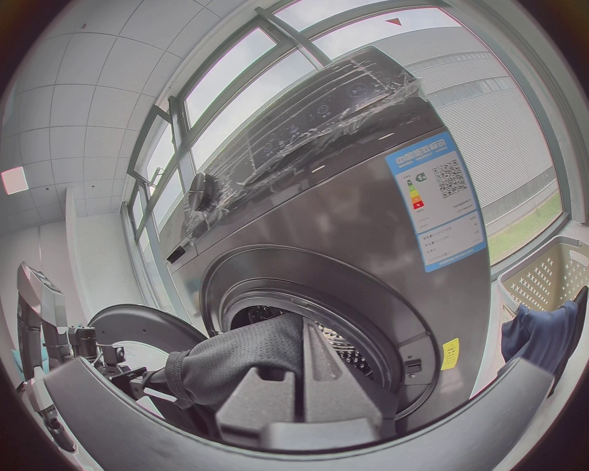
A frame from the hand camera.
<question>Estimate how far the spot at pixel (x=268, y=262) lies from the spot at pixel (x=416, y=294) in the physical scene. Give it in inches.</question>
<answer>6.7 in</answer>
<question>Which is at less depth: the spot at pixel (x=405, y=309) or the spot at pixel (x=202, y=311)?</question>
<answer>the spot at pixel (x=405, y=309)</answer>
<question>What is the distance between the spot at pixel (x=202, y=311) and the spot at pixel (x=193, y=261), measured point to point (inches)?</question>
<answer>5.1 in</answer>
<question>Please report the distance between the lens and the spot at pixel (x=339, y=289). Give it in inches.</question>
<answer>6.6 in</answer>
